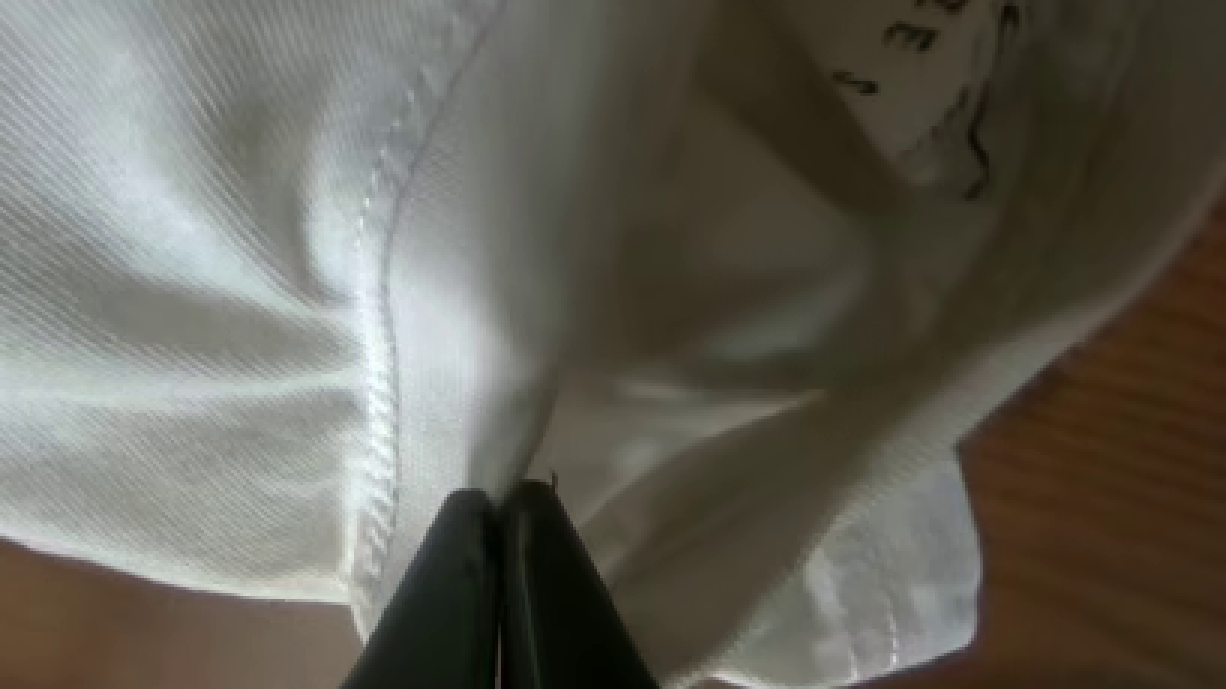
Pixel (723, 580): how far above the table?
3.6 centimeters
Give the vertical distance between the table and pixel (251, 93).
2.5 centimeters
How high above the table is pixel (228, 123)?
2.6 centimeters
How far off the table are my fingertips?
6.4 centimeters
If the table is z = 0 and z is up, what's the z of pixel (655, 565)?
3.6 centimeters
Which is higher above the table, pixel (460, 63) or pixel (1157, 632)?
pixel (460, 63)
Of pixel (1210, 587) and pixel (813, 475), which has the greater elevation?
pixel (813, 475)
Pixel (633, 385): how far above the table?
2.4 centimeters
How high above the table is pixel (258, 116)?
2.5 centimeters
